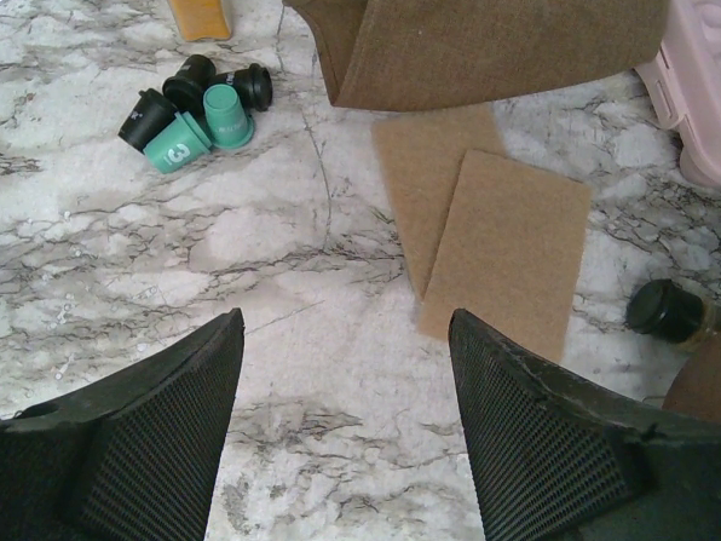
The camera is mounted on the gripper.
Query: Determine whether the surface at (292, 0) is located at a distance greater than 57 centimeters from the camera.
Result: no
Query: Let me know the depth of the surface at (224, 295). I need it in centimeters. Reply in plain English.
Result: Seen from the camera, the surface at (224, 295) lies at a depth of 33.7 centimeters.
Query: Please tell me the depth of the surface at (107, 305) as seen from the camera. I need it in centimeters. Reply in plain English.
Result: Along the camera's viewing axis, the surface at (107, 305) is 33.1 centimeters out.
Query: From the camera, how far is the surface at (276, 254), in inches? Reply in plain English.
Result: Along the camera's viewing axis, the surface at (276, 254) is 13.7 inches out.
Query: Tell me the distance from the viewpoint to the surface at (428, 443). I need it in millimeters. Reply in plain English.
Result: The depth of the surface at (428, 443) is 314 millimeters.
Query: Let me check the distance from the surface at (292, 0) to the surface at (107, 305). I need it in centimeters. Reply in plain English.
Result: The surface at (107, 305) lies at a distance from the surface at (292, 0) of about 27.4 centimeters.
